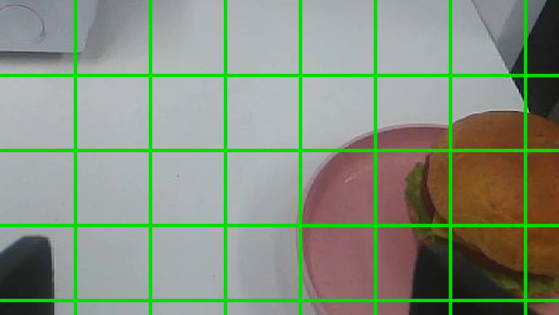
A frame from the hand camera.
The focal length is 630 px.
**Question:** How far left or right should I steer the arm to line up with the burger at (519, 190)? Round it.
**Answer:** Right by 0.14 meters

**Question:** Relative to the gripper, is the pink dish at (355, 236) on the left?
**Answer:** No

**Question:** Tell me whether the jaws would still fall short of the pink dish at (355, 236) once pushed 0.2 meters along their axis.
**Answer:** Yes

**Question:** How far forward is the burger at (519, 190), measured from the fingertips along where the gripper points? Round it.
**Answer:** Roughly 0.18 meters

